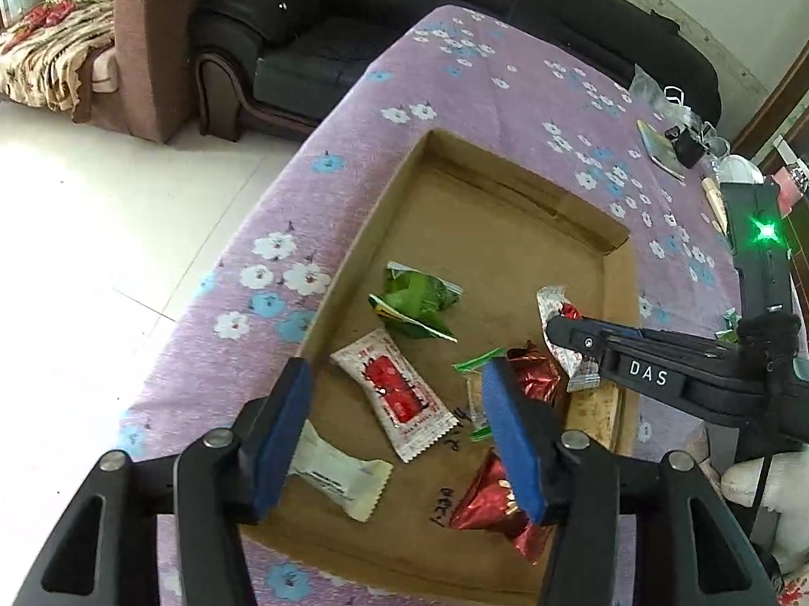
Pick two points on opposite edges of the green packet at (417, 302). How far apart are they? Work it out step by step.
Physical size ≈ 3.7 cm
Edges: (406, 335), (428, 274)
Apparent size = √((428 - 406)² + (335 - 274)²) = 65 px
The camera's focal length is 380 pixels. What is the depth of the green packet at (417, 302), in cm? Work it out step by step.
Depth = focal length · physical size / apparent size = 380 · 3.7 / 65 = 21.6 cm
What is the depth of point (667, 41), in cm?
102.4
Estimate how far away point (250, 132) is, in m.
1.294
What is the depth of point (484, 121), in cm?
36.5
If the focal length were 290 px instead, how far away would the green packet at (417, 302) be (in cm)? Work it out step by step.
Depth = focal length · physical size / apparent size = 290 · 3.7 / 65 = 16.5 cm
